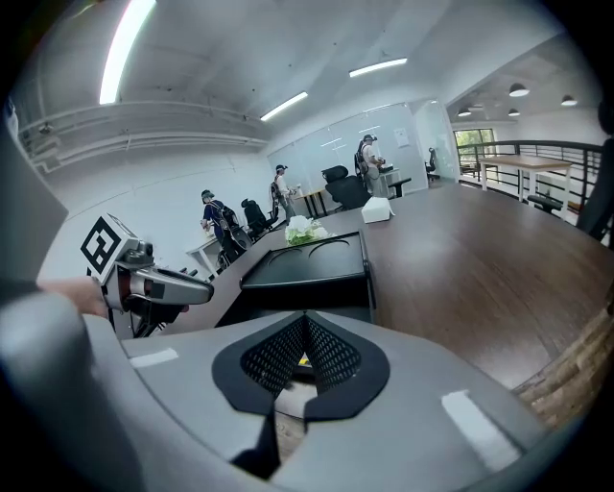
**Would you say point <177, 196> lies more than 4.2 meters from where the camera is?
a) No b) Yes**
a) No

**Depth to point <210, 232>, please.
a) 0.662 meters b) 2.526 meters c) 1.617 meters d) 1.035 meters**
b) 2.526 meters

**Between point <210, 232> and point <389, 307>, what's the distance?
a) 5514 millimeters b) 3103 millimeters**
b) 3103 millimeters

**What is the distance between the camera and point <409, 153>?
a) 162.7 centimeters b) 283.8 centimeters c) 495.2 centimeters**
b) 283.8 centimeters

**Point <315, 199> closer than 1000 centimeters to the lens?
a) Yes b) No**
a) Yes

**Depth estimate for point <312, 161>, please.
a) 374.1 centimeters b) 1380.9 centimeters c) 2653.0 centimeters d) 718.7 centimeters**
a) 374.1 centimeters

